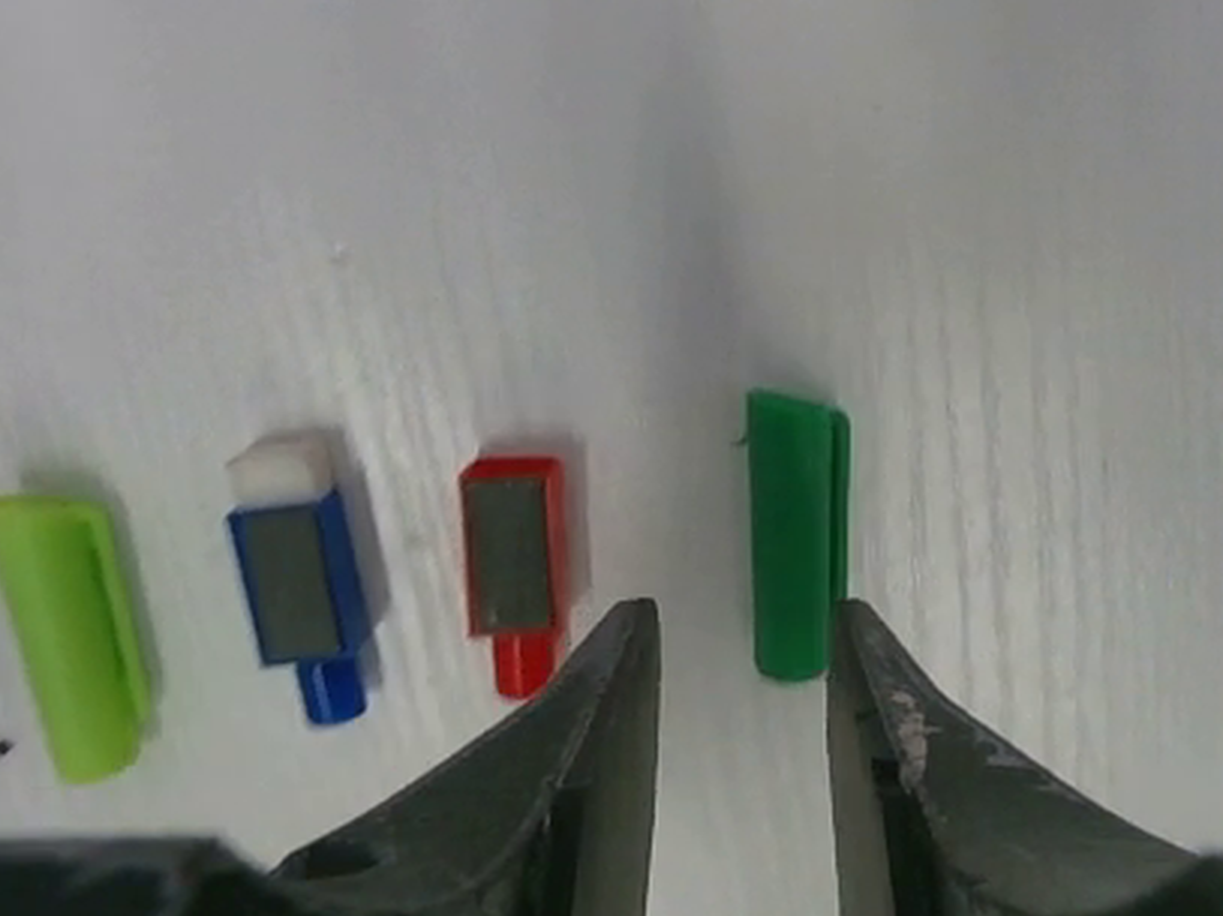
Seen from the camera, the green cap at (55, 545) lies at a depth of 15.7 cm.
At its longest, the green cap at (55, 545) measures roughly 4.0 cm.
